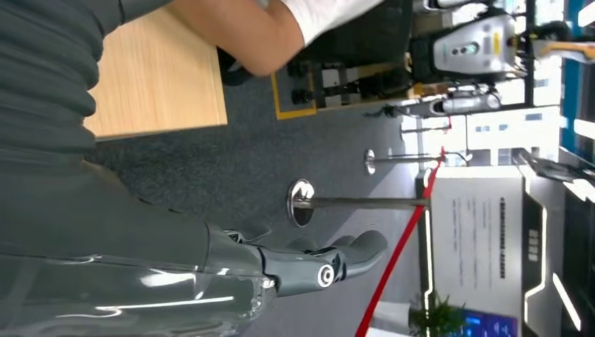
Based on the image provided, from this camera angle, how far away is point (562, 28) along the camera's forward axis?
52.14 inches

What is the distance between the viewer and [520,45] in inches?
54.39

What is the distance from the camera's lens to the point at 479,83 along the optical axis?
1516mm

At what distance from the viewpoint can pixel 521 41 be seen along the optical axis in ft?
4.527
